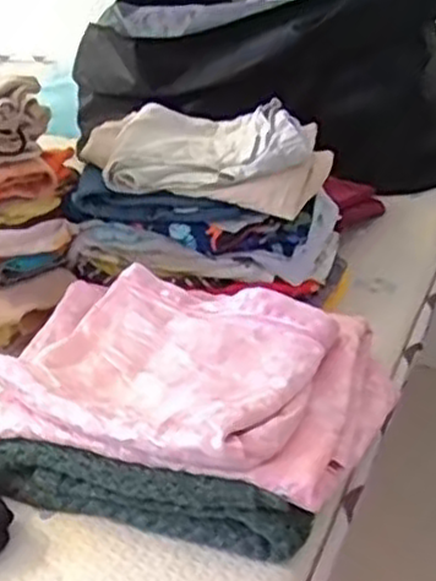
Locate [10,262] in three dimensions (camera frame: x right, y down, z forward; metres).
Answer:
(-0.227, -0.030, 0.875)

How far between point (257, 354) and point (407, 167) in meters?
0.607

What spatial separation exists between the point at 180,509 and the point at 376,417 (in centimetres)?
19.8

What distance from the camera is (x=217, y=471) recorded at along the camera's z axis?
0.603m

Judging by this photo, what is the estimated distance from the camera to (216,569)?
60.5 cm

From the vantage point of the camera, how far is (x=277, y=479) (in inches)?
23.32

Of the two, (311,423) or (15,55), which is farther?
(15,55)

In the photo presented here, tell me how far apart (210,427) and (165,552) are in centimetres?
11.0

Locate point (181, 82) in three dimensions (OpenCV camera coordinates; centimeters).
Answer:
(-5.3, -30.0, 118.9)

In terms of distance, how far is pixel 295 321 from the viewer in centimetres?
72.3

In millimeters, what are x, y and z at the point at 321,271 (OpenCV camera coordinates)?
(119, -21, 943)

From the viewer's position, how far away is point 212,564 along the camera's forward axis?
610 millimetres

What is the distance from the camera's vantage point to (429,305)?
94.3 centimetres

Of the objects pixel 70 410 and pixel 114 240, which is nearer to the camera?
pixel 70 410

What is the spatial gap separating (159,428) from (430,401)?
3.610ft

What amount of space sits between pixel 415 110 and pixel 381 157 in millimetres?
85

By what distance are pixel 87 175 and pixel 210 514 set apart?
1.430 feet

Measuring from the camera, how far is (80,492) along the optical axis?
2.139 ft

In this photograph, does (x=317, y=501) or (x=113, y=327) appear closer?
(x=317, y=501)

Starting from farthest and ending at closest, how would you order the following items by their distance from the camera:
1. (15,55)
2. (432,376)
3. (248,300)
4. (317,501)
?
(15,55)
(432,376)
(248,300)
(317,501)

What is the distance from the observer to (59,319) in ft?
2.590

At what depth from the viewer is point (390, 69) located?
1088mm

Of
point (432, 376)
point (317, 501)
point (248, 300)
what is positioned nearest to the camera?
point (317, 501)
